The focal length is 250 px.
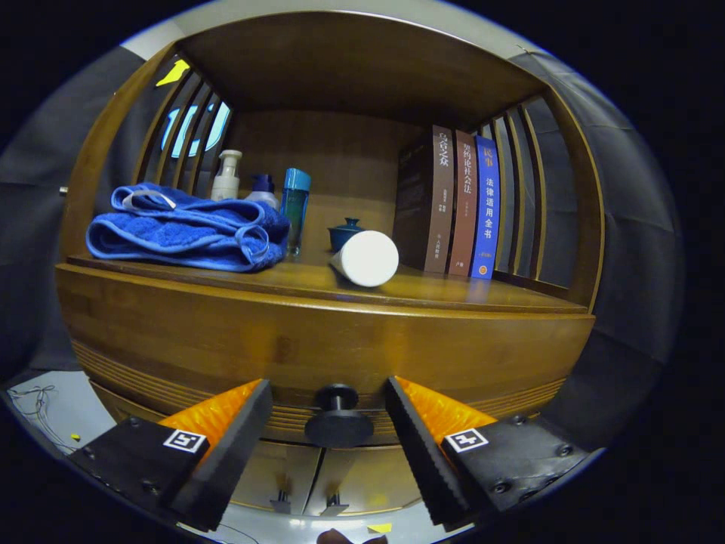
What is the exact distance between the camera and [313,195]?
456 millimetres

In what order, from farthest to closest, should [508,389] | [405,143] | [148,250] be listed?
1. [405,143]
2. [508,389]
3. [148,250]

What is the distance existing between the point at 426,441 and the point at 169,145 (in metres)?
0.43

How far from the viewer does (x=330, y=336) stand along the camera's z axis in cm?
12.9

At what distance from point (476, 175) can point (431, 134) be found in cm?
10.1

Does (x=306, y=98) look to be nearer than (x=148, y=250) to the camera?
No

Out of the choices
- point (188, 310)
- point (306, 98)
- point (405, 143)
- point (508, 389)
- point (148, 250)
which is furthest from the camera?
point (405, 143)

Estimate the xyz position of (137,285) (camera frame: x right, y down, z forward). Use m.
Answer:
(-0.138, 0.008, 0.106)

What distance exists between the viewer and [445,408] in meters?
0.10

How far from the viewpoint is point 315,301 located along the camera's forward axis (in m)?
0.13

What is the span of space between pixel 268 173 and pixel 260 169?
2.1cm

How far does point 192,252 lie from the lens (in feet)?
0.49

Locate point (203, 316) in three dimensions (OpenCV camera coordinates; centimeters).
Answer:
(-8.8, 2.8, 11.6)

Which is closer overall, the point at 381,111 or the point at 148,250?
the point at 148,250

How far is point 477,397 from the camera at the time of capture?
155mm

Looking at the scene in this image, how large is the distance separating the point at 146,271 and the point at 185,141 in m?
0.31

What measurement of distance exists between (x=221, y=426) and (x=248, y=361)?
0.05 m

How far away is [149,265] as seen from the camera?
0.431 feet

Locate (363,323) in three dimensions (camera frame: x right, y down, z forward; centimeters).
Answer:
(0.1, 3.1, 13.1)

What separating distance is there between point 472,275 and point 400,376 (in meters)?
0.26

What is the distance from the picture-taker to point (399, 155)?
46.4 cm

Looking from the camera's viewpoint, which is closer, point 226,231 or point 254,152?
point 226,231

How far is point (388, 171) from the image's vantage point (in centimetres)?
47.1
